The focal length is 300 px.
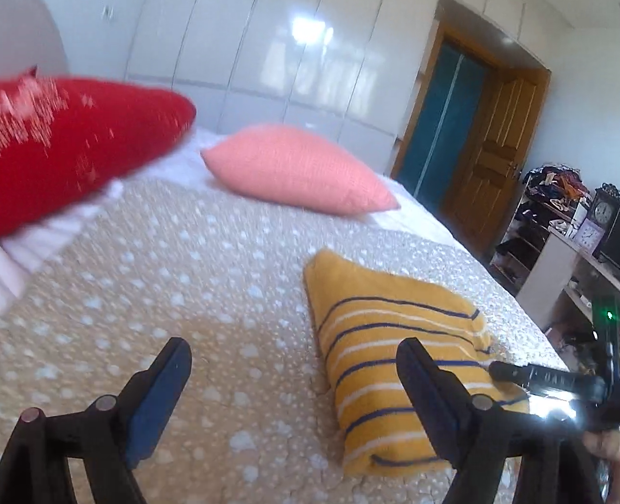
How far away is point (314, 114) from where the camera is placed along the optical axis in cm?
195.2

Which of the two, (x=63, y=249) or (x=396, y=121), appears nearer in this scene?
(x=63, y=249)

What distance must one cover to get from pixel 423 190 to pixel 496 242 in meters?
1.195

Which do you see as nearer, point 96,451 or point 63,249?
point 96,451

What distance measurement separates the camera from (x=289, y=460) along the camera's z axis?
7.14 inches

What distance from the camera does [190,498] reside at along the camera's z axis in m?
0.130

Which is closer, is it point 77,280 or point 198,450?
point 198,450

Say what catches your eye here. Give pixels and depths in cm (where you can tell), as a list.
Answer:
- pink ribbed cushion [297, 166]: 57.3 cm
- red patterned cushion [7, 147]

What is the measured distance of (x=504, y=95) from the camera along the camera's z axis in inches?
88.88

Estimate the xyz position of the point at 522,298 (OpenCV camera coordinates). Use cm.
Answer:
(135.4, 28.1, 151.8)

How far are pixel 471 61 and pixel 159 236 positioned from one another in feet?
11.852

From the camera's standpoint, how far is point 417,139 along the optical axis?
2.919 m

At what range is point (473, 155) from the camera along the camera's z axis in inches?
108.47

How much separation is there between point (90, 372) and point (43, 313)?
90 mm

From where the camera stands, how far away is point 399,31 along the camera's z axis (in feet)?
5.477

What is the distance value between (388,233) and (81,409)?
25.77 inches

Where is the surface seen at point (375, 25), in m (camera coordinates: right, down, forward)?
(0.496, -1.621, 1.649)

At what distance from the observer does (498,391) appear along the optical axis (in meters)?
0.215
